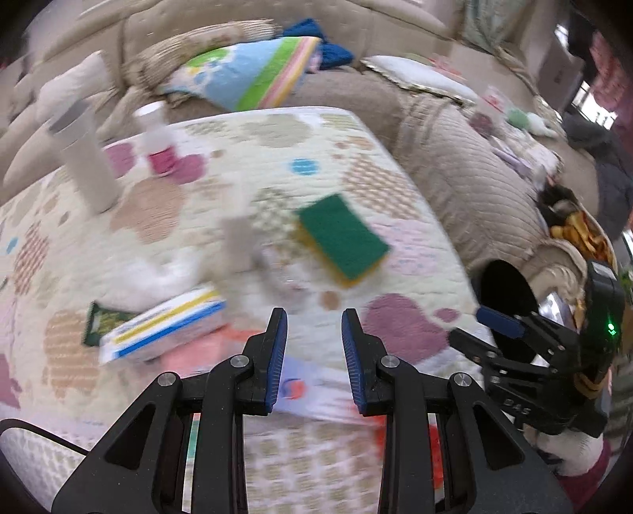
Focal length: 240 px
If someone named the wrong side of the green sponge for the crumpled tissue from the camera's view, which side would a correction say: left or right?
Left
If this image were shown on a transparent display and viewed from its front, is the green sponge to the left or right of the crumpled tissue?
Right
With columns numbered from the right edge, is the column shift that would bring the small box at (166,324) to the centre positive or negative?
Negative
